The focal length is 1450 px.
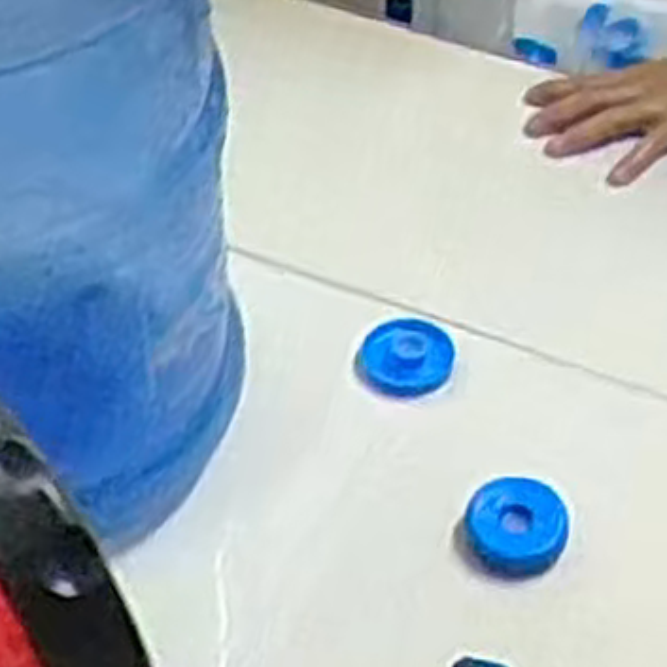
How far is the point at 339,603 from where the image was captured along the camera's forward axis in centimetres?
95.2

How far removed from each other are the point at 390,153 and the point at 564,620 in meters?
0.426

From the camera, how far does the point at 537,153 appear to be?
110.8 centimetres

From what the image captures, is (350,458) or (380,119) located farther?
(380,119)

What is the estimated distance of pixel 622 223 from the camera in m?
1.134

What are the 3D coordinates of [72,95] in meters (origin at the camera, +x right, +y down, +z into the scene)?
(-0.109, -0.100, 0.615)

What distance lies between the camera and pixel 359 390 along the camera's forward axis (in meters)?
0.913

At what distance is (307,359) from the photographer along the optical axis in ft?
3.144

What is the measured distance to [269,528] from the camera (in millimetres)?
928

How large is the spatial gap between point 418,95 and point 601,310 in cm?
23.3

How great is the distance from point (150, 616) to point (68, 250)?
33.6 cm

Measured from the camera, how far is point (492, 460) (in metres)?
0.933

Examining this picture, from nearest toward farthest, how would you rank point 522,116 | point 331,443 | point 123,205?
point 123,205 < point 331,443 < point 522,116

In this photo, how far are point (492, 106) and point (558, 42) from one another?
78.9 cm

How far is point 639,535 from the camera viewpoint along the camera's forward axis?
959 millimetres

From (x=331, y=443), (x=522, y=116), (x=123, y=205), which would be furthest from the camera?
(x=522, y=116)

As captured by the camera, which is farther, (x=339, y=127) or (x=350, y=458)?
(x=339, y=127)

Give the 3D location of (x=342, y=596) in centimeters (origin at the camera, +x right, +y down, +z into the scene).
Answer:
(0.6, 17.3, 95.1)

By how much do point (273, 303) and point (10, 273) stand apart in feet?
1.020

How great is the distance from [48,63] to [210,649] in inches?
18.73

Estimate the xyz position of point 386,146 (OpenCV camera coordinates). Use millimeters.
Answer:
(44, -155, 1203)

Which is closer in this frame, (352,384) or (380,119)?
(352,384)

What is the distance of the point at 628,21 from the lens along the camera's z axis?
2.004 meters
